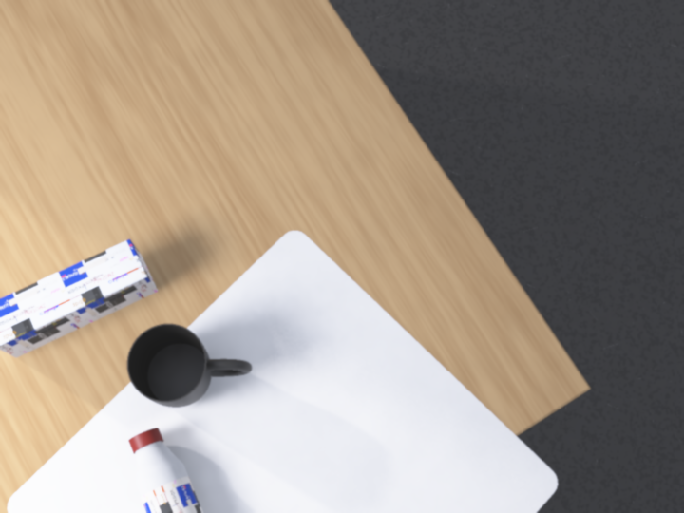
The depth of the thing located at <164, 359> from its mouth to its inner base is 77mm.
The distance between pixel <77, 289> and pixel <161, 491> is 201mm.
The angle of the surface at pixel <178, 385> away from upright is 90°.
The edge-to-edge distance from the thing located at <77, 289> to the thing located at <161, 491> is 126mm.
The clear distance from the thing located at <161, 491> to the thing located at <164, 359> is 20mm.
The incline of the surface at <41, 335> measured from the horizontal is 90°.
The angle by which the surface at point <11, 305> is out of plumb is 90°.
